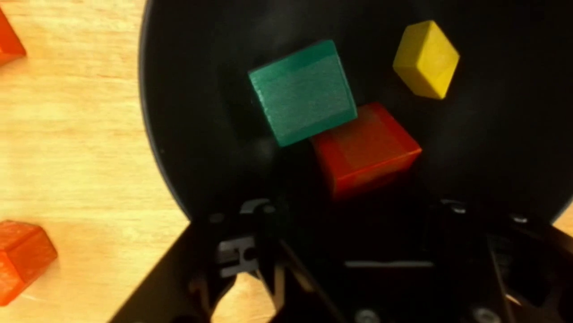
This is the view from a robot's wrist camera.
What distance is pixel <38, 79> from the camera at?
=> 17.0 cm
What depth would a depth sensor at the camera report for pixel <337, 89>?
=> 13.3 cm
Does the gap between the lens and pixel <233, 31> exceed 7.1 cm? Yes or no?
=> yes
